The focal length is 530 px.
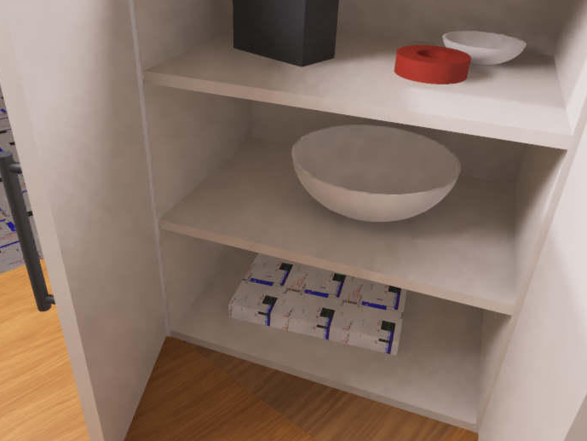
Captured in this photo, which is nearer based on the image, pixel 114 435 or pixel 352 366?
pixel 114 435

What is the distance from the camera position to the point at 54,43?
0.346 metres

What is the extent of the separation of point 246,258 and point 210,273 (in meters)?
0.076

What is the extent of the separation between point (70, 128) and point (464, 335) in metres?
0.537

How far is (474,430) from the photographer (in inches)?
22.64

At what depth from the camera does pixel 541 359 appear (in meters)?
0.377

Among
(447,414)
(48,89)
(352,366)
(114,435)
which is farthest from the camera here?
(352,366)

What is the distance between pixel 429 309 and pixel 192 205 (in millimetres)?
354

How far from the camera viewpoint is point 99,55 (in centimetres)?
41.5

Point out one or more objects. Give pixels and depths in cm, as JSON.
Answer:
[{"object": "box", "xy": [286, 11], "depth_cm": 51.5}, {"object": "bowl", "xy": [374, 171], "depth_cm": 68.3}, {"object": "book", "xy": [320, 304], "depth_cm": 69.3}]

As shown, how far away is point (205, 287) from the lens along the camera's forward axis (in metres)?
0.748

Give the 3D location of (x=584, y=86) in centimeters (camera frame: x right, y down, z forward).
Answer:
(21.5, -9.9, 39.7)

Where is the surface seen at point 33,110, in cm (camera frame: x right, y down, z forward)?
(-16.3, -6.9, 32.7)

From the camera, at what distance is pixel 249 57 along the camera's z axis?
55.3 cm

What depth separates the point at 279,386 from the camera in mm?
616

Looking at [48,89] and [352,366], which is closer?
[48,89]

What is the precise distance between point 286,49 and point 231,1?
15.7 cm

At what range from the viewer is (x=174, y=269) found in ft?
2.116
